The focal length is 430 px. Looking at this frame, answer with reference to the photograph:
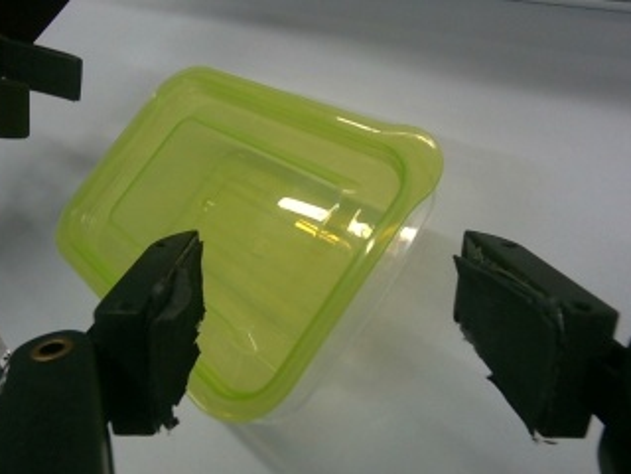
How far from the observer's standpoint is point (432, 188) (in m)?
0.188

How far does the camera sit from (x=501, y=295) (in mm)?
84

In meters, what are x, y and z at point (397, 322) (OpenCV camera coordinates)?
(0.032, 0.034, 0.171)

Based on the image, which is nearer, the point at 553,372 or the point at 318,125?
the point at 553,372

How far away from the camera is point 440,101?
20.7 cm

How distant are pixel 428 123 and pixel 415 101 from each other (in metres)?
0.016

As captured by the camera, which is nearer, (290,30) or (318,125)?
(318,125)

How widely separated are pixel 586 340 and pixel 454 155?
136mm

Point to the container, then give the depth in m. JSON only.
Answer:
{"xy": [251, 232], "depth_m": 0.214}

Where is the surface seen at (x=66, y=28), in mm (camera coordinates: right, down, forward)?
(-241, -201, 398)

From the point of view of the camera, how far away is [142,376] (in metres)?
0.070

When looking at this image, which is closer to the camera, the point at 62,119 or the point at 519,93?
the point at 519,93

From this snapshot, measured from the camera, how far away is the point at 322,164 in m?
0.216

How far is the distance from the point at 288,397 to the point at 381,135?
0.410 ft

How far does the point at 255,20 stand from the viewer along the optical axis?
11.39 inches

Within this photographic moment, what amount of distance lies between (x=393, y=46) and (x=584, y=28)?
0.284 feet

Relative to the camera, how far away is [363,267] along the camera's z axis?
181 mm

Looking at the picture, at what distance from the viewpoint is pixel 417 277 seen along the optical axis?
0.176 metres
